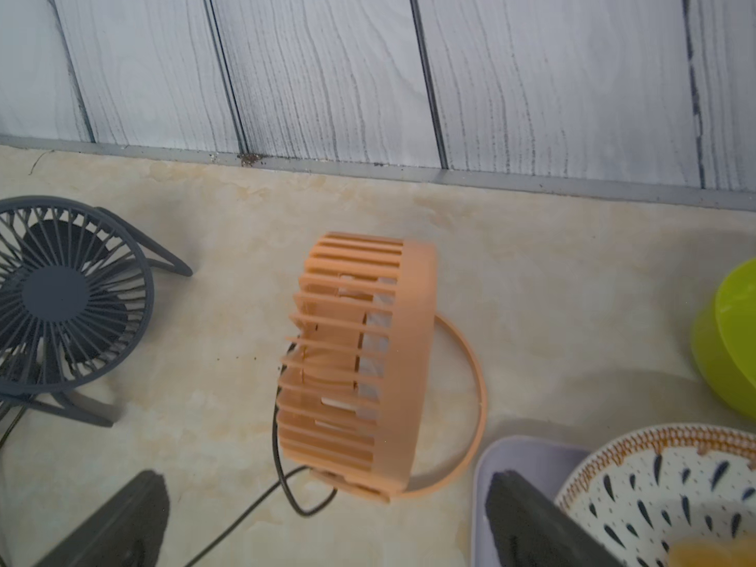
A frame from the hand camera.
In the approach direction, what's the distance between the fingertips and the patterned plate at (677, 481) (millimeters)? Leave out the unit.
71
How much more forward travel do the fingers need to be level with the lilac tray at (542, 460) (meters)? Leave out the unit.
0.09
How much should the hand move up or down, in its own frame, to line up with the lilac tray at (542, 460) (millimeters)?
down 115
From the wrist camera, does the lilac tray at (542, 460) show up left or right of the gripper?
right
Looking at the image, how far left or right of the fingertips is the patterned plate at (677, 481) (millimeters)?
right 202
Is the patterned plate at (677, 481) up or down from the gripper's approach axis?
down
